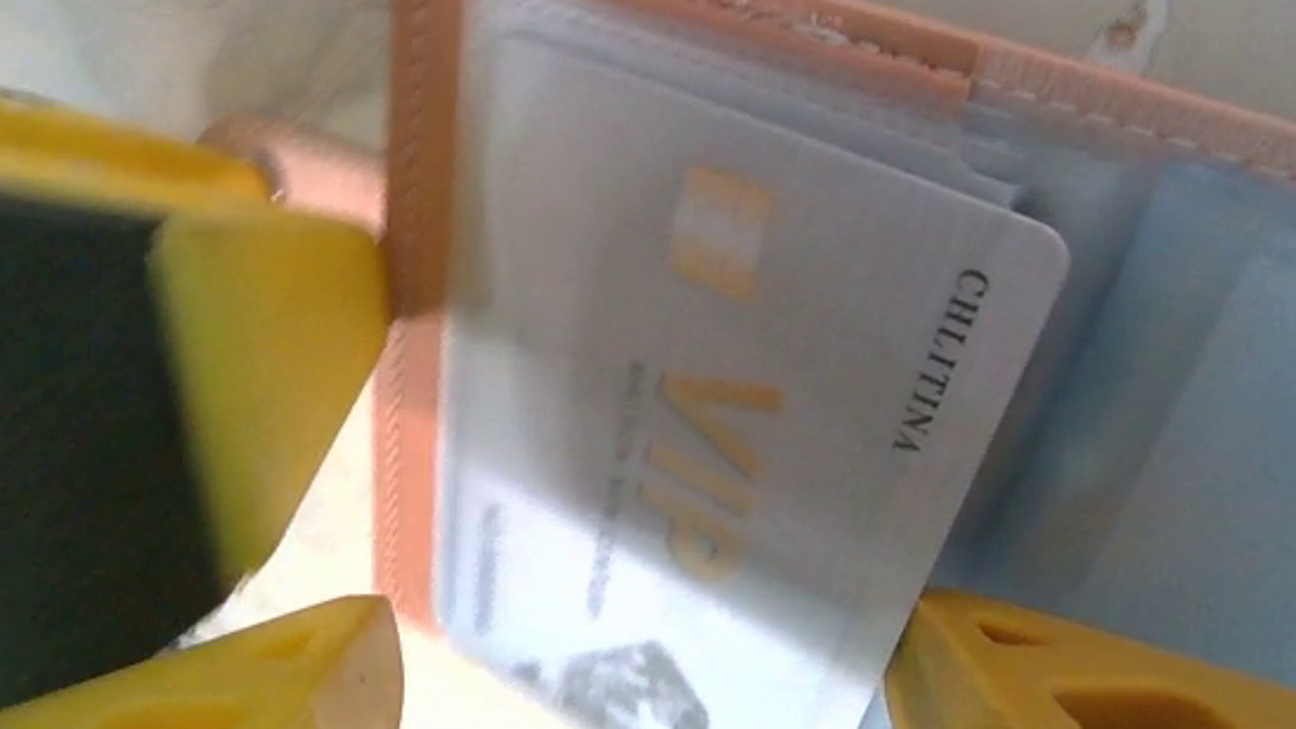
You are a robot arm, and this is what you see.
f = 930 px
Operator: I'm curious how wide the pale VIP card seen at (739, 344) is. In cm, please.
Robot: Roughly 5.9cm
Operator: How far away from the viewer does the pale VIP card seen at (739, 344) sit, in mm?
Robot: Roughly 92mm
